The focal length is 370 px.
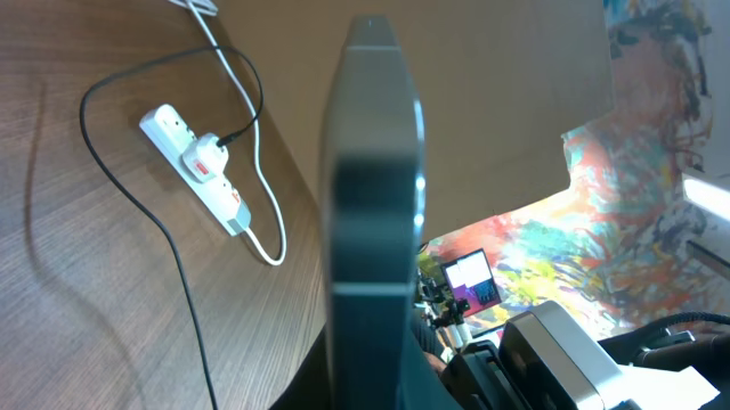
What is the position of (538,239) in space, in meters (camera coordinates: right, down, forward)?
(1.277, 0.247, 2.716)

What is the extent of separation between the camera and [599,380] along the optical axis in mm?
132

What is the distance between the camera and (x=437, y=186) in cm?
94.7

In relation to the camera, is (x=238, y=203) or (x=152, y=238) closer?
(x=152, y=238)

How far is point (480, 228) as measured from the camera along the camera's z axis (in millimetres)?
2681

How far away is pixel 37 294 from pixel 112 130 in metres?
0.204

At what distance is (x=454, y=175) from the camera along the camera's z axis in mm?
938

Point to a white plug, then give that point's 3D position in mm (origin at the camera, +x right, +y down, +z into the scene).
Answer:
(205,154), at (-205, -67, 474)

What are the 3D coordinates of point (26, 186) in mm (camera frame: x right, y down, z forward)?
(-281, -17, 303)

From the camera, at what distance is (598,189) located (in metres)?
2.641

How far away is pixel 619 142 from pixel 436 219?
228.8 cm

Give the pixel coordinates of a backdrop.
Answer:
(660,171)

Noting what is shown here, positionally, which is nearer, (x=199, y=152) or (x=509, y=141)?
(x=199, y=152)

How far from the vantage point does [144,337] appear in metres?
0.355

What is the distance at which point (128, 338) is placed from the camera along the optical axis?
33.9 centimetres

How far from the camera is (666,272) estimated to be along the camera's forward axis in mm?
2829

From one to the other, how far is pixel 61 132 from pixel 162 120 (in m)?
0.123

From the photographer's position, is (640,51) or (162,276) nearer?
(162,276)

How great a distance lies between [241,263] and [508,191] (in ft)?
2.308
